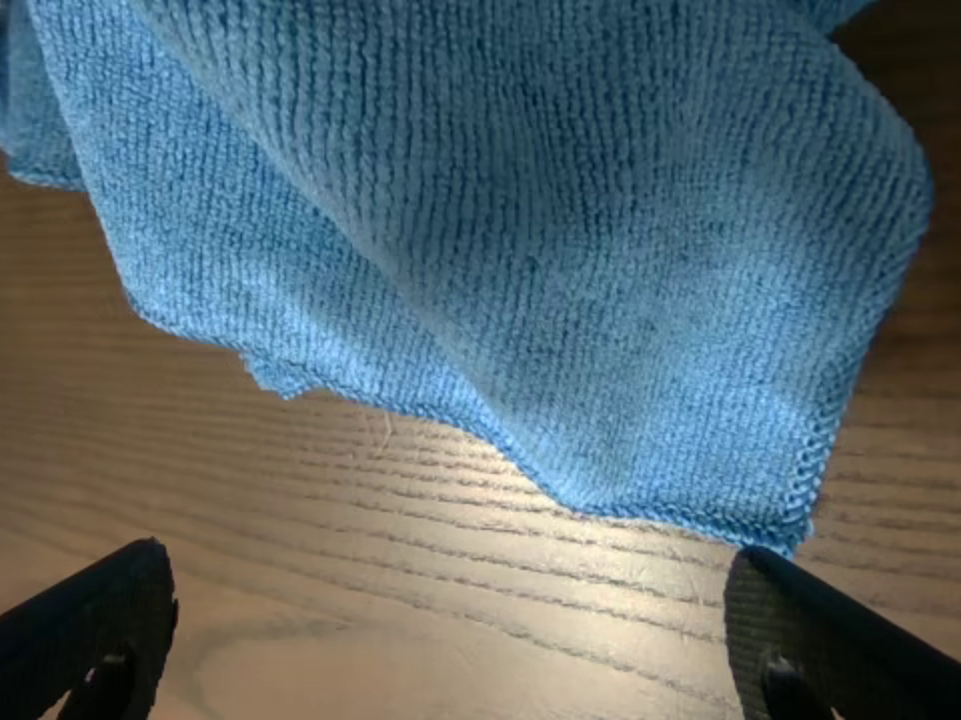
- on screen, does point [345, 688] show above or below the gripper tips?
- In the picture, point [345, 688] is below the gripper tips.
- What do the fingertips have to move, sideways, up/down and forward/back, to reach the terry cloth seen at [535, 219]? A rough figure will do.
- Right 1 centimeter, then up 5 centimeters, then forward 2 centimeters.
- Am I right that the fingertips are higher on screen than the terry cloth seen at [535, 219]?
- No.
